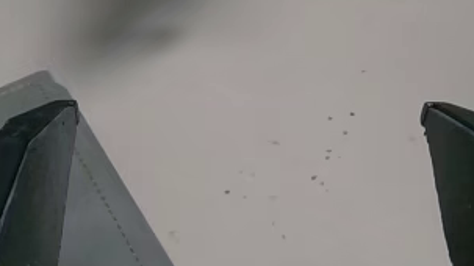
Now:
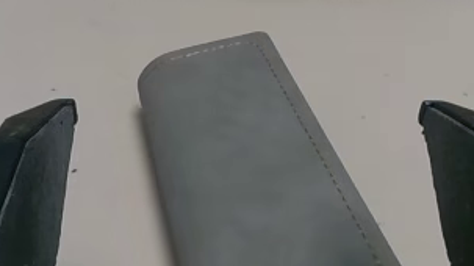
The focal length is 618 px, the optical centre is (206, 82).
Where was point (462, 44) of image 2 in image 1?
[248, 45]
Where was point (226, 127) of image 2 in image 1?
hidden
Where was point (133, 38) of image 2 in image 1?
out of view
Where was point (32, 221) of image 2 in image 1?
on the gripper
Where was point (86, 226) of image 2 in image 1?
out of view
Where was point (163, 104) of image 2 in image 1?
out of view
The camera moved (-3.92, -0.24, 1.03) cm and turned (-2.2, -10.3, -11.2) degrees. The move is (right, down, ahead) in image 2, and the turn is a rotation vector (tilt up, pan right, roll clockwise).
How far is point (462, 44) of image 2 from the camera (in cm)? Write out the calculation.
In image 1: (248, 45)
Lens distortion: small
Without the rotation = (248, 45) rotated by (2.2, 10.3, 11.2) degrees = (371, 40)
Disparity in x = 371 − 462 = -91 px
Pixels from centre = 371 − 206 = 165 px
Depth = (focal length × move right − pixels from centre × move ahead) ÷ disparity = (618 × (-3.92) − 165 × 1.03) ÷ (-91) = (-2422.56 − 169.95) ÷ (-91) = -2592.51 ÷ (-91) = 28.5 cm
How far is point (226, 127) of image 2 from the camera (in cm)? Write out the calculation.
In image 1: hidden, so can't triangulate
Depth ≈ 20.7 cm
